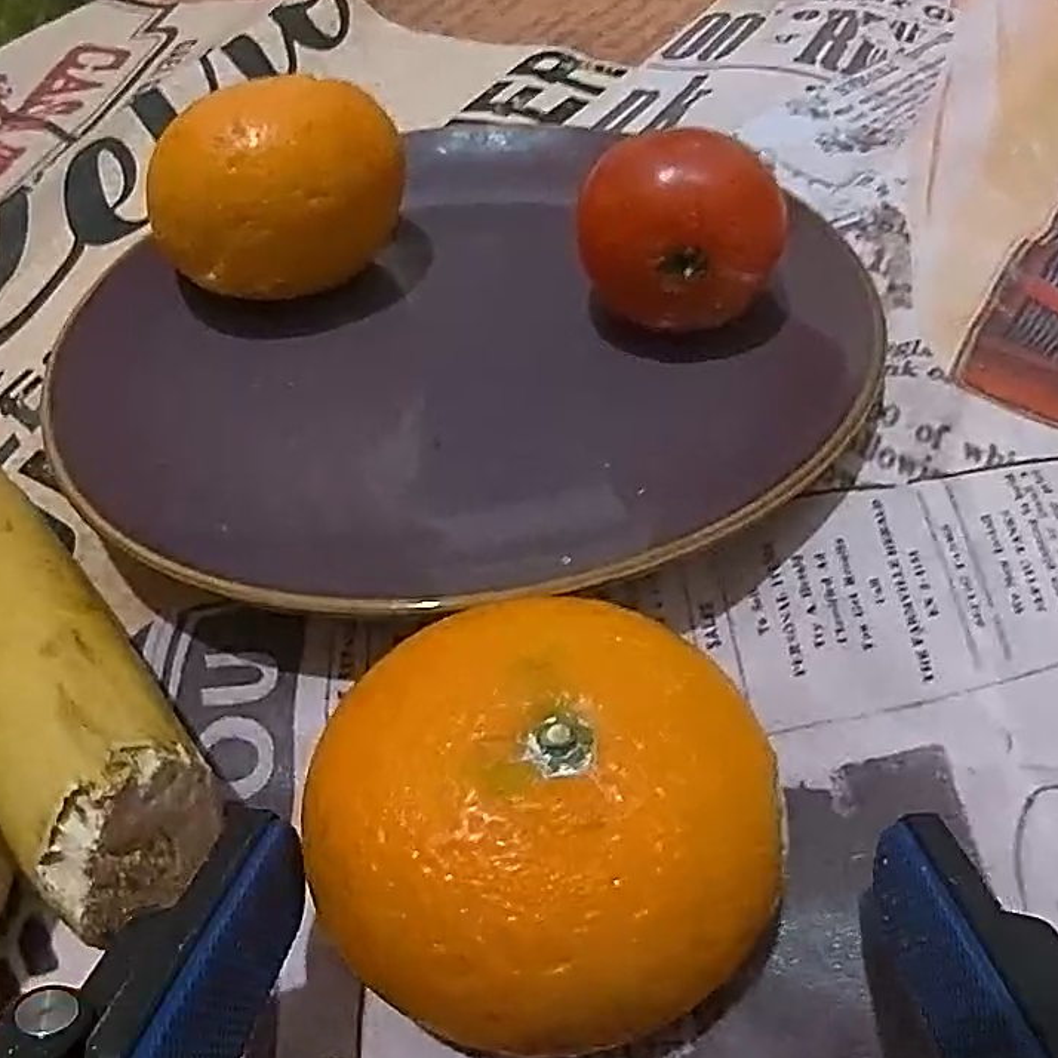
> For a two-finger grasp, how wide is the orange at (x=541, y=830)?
0.059 m
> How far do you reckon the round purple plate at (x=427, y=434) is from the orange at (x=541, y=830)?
0.113 m
